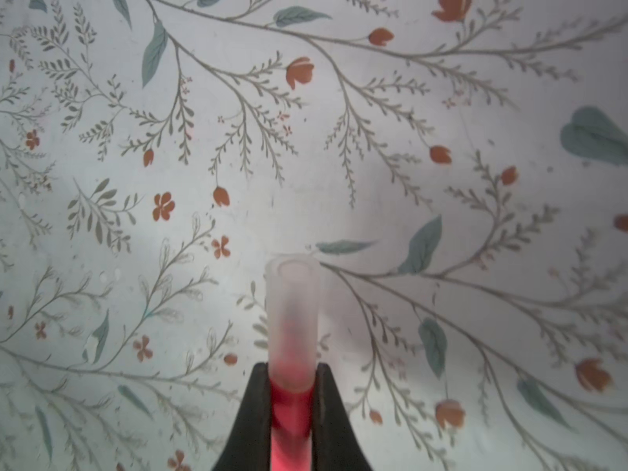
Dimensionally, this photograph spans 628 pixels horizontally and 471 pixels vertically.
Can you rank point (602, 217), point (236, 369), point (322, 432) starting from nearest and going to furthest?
point (322, 432) < point (602, 217) < point (236, 369)

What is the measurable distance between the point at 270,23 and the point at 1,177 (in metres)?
0.227

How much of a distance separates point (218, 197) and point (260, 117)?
47 mm

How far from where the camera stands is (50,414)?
16.2 centimetres

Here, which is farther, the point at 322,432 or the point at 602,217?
the point at 602,217

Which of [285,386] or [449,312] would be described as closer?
[285,386]

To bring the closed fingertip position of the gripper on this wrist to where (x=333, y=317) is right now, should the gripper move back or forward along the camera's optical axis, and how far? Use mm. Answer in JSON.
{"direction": "forward", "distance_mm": 34}

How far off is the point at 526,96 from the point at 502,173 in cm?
3.2

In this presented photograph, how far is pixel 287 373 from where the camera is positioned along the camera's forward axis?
0.278 ft

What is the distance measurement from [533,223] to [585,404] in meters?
0.066

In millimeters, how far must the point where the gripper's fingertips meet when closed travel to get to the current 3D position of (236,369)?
56

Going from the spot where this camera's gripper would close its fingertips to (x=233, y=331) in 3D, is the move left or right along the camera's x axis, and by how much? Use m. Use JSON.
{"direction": "left", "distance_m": 0.034}

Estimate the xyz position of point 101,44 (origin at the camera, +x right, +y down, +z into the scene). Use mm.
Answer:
(-145, -121, 164)

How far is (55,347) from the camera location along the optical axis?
16.3cm

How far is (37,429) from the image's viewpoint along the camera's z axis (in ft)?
0.536

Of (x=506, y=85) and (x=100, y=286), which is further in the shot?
(x=100, y=286)

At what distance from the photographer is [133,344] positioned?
5.94 inches

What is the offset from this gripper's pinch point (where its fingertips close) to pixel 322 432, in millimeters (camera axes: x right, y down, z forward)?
(11, -4, -31)

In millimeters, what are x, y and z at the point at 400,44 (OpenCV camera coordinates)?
(41, -85, 127)

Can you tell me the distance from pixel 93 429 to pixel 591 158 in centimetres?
28.6

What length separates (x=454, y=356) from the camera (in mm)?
119

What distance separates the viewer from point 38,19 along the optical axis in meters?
0.177

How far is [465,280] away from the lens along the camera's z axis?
0.390ft

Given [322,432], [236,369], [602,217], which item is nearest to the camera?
[322,432]

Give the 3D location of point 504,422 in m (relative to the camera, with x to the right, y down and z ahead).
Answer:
(0.076, 0.071, 0.115)

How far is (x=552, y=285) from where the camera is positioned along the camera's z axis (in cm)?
11.3

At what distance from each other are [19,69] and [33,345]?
19.3 centimetres
